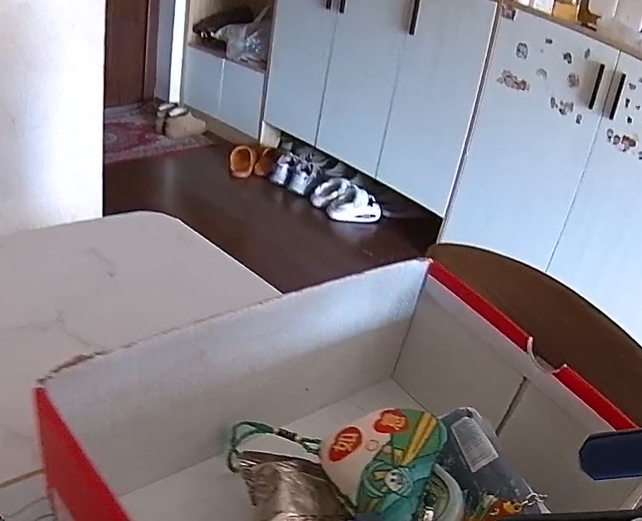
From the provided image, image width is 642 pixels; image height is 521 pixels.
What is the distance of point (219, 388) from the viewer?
34.7cm

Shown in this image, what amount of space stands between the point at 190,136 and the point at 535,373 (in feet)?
8.805

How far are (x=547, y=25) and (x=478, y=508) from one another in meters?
1.748

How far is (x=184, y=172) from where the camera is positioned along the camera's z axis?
102.05 inches

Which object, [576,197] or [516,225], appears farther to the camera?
[516,225]

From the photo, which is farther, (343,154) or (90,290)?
(343,154)

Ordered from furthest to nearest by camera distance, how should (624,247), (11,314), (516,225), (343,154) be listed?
1. (343,154)
2. (516,225)
3. (624,247)
4. (11,314)

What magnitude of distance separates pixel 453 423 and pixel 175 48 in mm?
2931

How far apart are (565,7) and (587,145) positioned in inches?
19.81

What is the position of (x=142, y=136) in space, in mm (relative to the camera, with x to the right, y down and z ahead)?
(-801, -593, 2784)

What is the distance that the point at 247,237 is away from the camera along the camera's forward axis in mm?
2198

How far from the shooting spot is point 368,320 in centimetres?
41.8

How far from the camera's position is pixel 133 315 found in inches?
19.07

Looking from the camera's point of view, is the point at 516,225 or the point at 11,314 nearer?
the point at 11,314

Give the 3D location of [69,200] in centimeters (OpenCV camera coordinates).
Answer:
(-56.6, -15.1, 135.0)

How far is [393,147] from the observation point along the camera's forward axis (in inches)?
89.11

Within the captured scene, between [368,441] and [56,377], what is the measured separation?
162mm

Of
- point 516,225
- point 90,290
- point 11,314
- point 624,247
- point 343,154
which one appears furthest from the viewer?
point 343,154

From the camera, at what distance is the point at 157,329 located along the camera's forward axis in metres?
0.476

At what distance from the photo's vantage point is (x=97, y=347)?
442mm

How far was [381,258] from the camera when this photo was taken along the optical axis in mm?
2249

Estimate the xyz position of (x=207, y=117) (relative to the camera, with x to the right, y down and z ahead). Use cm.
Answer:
(-53.0, -70.7, 298.3)

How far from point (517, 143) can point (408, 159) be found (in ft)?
1.482
